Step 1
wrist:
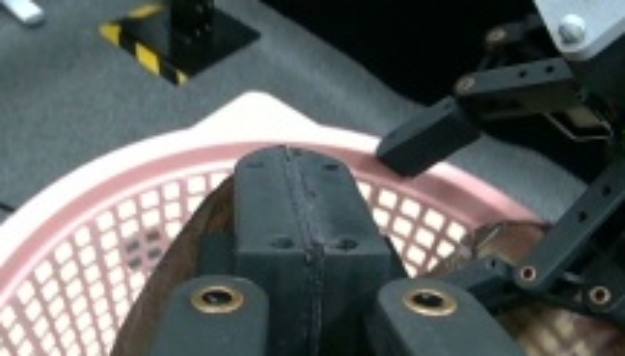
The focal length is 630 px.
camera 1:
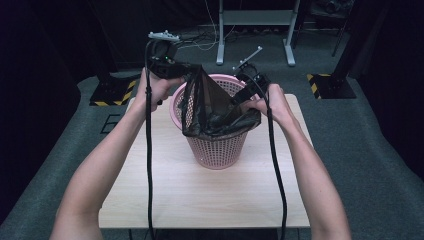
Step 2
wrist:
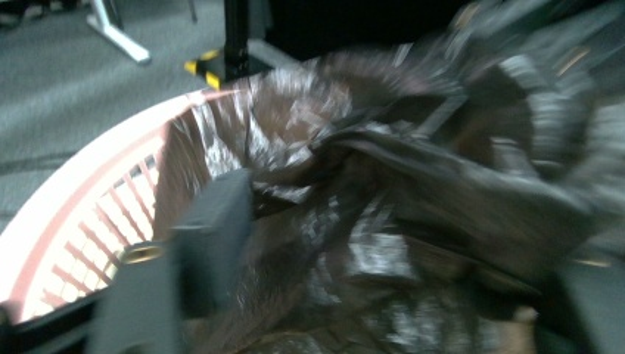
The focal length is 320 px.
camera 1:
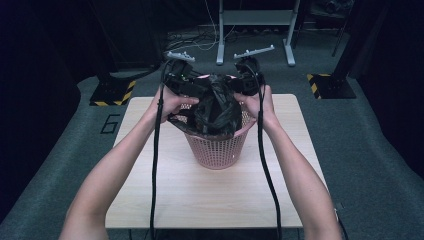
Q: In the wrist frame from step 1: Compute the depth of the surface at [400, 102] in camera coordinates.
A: Approximately 1.82 metres.
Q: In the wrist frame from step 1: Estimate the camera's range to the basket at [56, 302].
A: 0.27 metres or so.
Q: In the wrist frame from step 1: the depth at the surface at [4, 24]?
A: It's about 1.76 metres away.
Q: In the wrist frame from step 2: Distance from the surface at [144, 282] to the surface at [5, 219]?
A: I get 1.39 metres.
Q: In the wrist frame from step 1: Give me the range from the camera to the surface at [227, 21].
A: Estimated at 1.89 metres.
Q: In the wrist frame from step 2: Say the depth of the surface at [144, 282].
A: That's 0.06 metres.
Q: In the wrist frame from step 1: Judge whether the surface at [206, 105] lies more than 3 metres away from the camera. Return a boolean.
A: False
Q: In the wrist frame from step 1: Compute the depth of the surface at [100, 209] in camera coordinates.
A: 0.27 metres from the camera.
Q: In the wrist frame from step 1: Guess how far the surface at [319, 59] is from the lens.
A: 1.90 metres, roughly.
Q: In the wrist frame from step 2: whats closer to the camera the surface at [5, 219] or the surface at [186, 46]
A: It's the surface at [5, 219].
